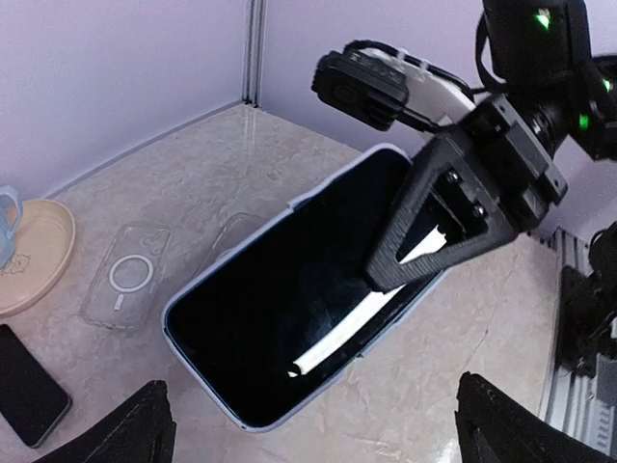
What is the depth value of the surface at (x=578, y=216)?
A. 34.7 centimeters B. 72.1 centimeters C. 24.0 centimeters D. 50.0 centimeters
D
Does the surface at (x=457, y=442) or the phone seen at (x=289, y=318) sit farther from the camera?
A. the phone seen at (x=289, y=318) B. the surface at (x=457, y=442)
B
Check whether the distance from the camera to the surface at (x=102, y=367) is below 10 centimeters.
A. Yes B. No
B
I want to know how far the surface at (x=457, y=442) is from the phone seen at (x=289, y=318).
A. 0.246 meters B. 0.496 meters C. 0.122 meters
A
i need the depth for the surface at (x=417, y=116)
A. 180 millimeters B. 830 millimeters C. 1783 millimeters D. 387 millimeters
A
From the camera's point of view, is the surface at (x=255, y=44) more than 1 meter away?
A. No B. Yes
A
